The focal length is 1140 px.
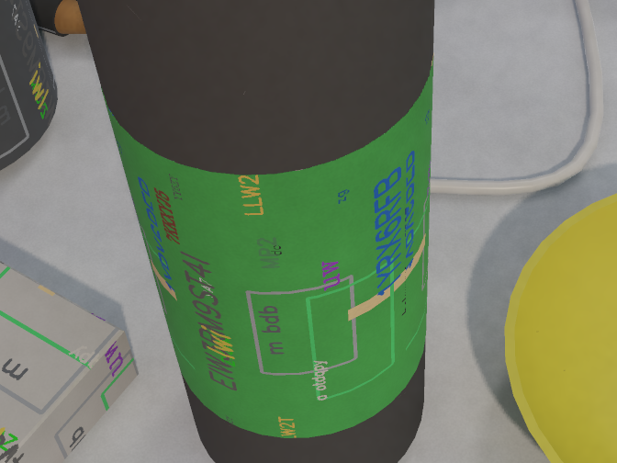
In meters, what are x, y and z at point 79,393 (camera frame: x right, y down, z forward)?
(-0.072, 0.051, 0.356)

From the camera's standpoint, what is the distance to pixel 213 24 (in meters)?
0.207

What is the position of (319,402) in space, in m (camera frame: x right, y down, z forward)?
(0.003, 0.046, 0.307)

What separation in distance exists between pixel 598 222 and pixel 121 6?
21.5 cm

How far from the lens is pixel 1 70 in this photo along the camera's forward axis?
1.362 feet

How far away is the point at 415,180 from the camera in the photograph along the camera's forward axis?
26.6cm

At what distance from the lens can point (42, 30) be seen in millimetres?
502

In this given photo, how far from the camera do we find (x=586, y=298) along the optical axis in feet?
1.237

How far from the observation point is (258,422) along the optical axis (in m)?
0.316

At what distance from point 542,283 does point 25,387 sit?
0.167 metres

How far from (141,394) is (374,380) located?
102mm

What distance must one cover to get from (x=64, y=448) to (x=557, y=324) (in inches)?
6.42

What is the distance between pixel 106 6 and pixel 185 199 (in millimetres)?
50

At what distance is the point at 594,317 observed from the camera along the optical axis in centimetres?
37.7

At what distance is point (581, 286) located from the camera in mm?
377

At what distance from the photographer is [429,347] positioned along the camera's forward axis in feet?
1.260

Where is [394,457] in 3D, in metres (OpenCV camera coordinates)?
(0.027, 0.070, 0.353)
